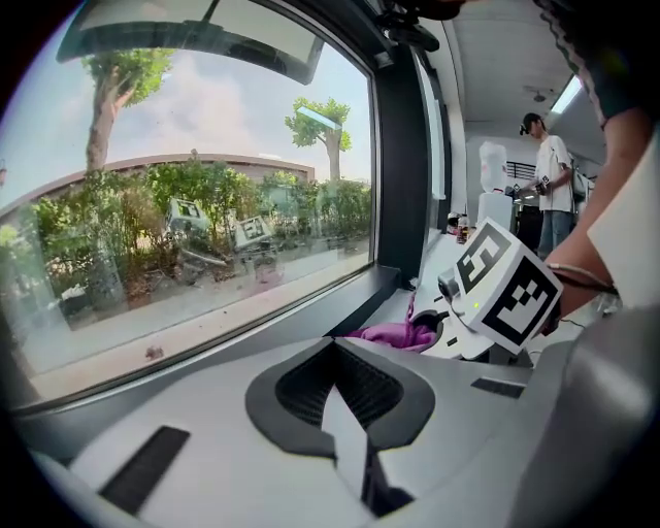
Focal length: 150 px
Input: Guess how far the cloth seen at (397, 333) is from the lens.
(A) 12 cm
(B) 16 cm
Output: B
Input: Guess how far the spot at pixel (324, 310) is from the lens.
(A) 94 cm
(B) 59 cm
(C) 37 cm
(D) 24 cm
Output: D
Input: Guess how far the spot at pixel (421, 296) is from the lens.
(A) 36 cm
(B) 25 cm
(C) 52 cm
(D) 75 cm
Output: A
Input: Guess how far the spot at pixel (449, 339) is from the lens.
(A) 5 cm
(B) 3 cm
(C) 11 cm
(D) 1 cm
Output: C
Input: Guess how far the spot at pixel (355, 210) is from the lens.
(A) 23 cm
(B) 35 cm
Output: B
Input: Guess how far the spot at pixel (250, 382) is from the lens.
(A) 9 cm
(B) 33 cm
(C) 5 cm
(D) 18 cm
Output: C
